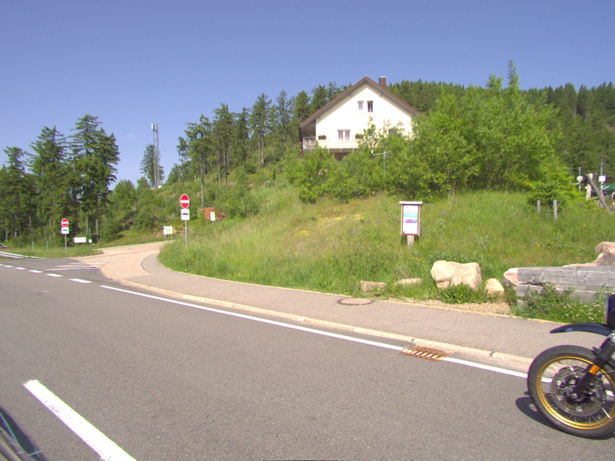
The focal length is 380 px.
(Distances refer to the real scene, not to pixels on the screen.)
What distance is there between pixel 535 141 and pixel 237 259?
39.4 ft

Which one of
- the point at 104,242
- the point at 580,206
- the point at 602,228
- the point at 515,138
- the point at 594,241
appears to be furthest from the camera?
the point at 104,242

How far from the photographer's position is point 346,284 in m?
9.06

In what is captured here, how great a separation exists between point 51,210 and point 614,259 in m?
69.1

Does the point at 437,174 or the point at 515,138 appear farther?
the point at 437,174

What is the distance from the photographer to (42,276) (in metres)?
15.3

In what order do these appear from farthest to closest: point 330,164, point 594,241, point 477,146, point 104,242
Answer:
point 104,242, point 330,164, point 477,146, point 594,241

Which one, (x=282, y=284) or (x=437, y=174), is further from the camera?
(x=437, y=174)

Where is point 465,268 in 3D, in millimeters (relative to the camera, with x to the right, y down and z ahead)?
(3311, 781, 8035)

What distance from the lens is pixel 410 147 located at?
17381 mm

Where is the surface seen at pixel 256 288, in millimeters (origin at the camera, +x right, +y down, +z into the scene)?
(-1336, 1459, 9966)

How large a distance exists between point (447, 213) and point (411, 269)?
4.66 meters

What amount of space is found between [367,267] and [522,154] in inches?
427

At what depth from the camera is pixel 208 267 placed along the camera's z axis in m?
13.1

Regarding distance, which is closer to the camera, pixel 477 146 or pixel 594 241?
pixel 594 241

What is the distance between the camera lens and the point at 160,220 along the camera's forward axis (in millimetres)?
69859

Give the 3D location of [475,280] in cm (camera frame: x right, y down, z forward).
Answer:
(330, 95, 753)

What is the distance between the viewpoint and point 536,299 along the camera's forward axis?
6.25m

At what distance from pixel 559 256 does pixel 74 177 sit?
67.6 metres

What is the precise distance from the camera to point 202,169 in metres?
76.7

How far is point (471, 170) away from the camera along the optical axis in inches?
704

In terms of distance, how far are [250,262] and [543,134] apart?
11.6 meters

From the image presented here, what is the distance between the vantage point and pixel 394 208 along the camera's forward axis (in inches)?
655
